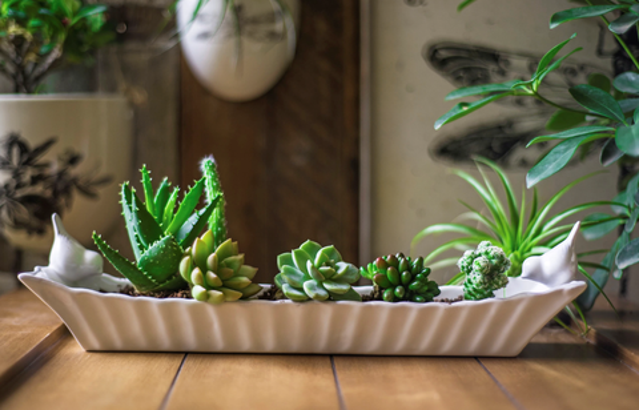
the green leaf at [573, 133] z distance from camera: 64cm
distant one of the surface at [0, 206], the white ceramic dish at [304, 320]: the surface at [0, 206]
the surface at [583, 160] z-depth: 97cm
